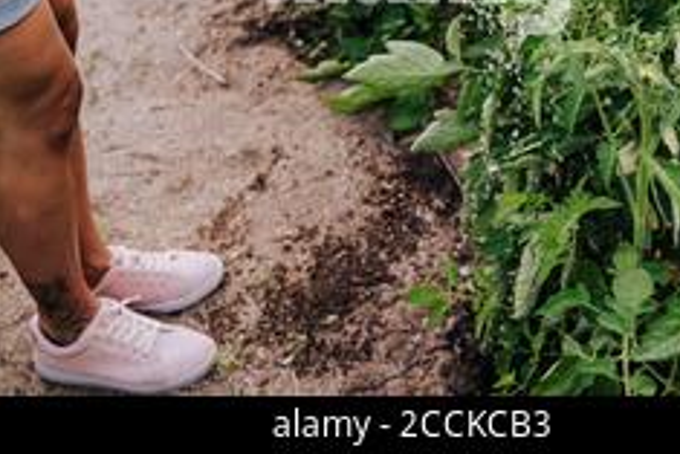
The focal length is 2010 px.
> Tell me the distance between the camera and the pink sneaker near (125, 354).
The pink sneaker near (125, 354) sits about 2.82 meters away.
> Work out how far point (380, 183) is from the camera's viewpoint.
Around 3.11 meters.
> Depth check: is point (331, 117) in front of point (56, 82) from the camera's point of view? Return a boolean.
false
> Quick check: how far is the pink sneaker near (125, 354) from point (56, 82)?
Looks like 0.48 meters.
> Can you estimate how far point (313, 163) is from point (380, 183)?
Looks like 0.13 meters.
